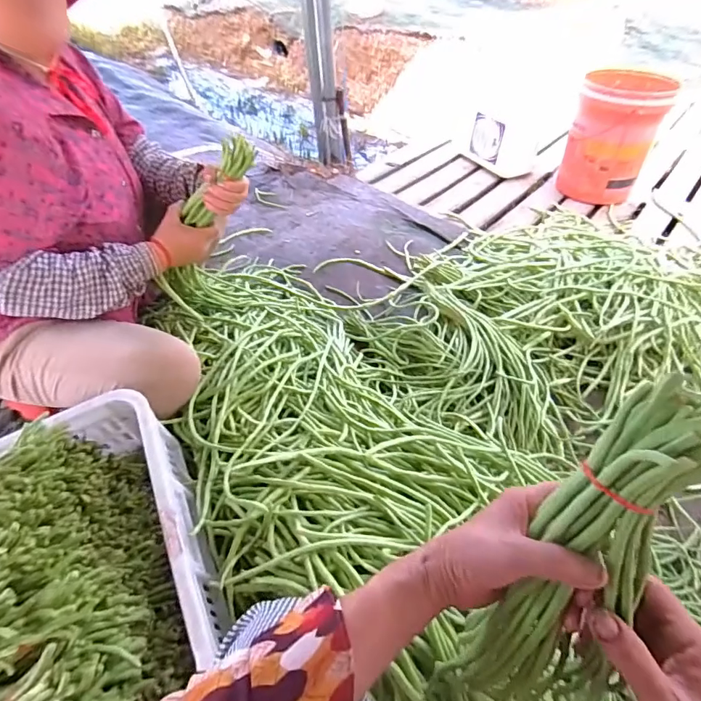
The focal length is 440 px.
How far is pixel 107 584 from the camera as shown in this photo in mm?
485

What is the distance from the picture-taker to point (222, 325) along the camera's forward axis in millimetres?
880

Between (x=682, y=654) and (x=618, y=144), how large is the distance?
155.1 centimetres

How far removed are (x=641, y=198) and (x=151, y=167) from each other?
158.8cm

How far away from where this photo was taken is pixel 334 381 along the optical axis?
2.677ft

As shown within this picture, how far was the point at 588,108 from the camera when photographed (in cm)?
137.6

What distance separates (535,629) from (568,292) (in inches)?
34.29

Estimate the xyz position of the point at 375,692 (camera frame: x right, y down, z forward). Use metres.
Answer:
(0.028, 0.378, 0.492)

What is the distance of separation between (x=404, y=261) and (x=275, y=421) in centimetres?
68.8

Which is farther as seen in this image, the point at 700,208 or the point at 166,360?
the point at 700,208

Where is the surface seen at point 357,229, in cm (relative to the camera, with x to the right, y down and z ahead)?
(2.3, -37.8, 136.0)

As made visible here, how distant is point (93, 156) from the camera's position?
74.3 centimetres

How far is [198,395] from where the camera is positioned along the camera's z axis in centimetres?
74.9

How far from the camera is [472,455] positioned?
75.4cm

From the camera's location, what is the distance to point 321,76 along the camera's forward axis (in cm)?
150.7

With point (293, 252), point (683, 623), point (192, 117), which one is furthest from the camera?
point (192, 117)

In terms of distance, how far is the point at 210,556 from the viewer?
1.983 feet

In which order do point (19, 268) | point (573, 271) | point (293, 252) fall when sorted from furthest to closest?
point (293, 252) > point (573, 271) > point (19, 268)

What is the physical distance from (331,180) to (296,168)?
17.4 centimetres

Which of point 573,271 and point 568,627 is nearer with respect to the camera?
point 568,627

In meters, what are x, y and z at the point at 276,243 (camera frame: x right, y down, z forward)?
(-0.230, -0.334, 1.365)

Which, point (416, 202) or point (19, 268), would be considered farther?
point (416, 202)

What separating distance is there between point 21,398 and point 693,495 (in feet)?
3.996
